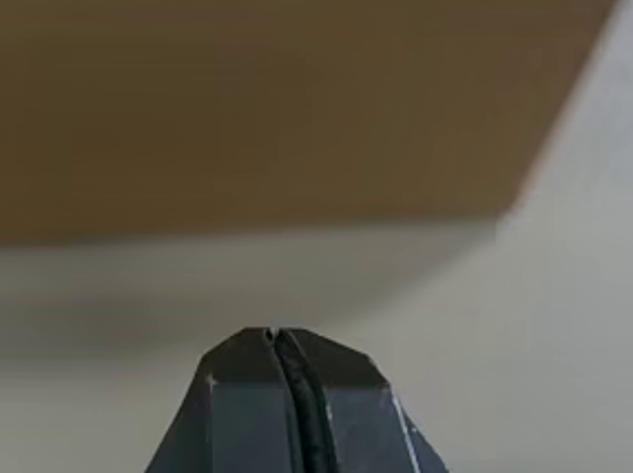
Query: Relative to the camera, is the spot at (550, 82) farther off than the spot at (381, 412)?
[1] No [2] Yes
Result: [2]
Query: Are the camera and the spot at (248, 343) separated by more than 2 in?
[1] Yes [2] No
Result: [1]
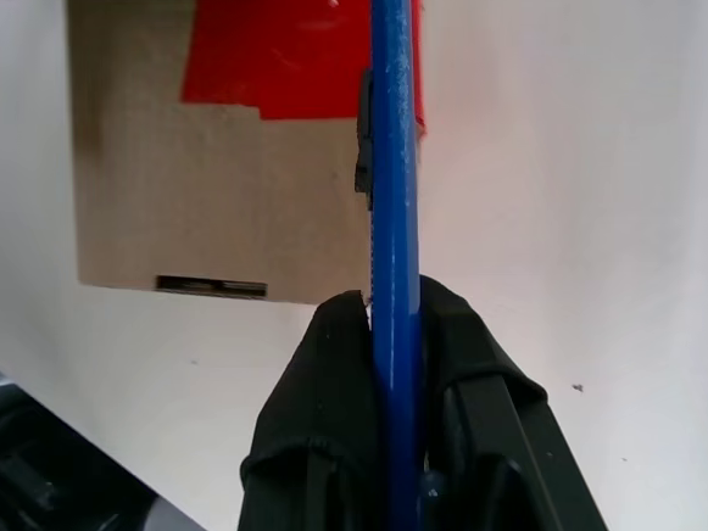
Query: Relative to the camera, is the spot at (662, 18) farther off than the spot at (151, 37)?
[1] Yes [2] No
Result: [1]
Query: Are the camera and the spot at (68, 497) separated by more than 30 in?
[1] No [2] Yes
Result: [1]
